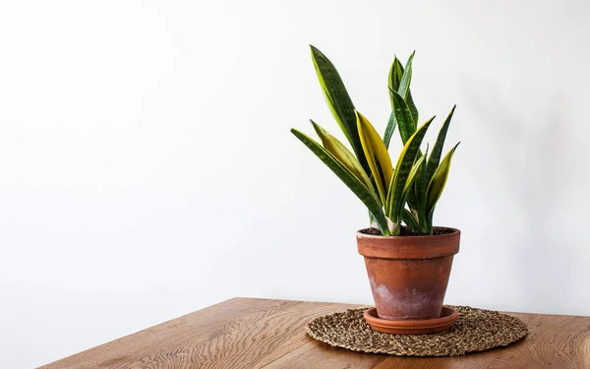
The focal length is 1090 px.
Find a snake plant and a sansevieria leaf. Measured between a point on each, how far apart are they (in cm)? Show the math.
Snake plant: at (374, 156), depth: about 166.9 cm
Sansevieria leaf: at (338, 101), depth: about 169.7 cm
Offset across the image: about 10.2 cm
Depth offset = 169.7 - 166.9 = 2.8 cm
Distance = sqrt(offset across the image^2 + depth offset^2) = sqrt(10.2^2 + 2.8^2) = 10.6 cm
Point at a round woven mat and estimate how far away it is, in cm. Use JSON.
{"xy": [420, 345], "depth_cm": 159.3}
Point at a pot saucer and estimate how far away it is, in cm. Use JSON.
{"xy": [412, 324], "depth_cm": 164.8}
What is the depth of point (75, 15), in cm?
223.5
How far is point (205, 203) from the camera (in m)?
2.150
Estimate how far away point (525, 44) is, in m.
1.868
